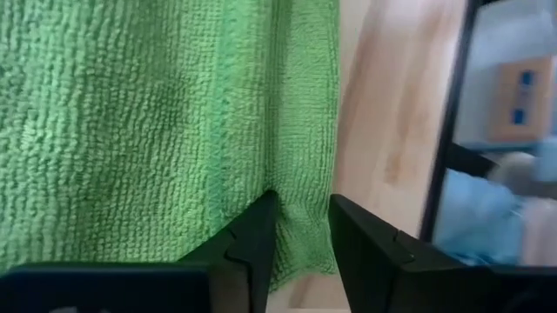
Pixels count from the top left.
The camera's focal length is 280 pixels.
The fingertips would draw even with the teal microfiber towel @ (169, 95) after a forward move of 1.2 cm.
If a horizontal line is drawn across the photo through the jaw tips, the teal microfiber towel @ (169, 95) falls above it.
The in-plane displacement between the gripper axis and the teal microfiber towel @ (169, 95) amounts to 5.3 cm left and 4.2 cm up.
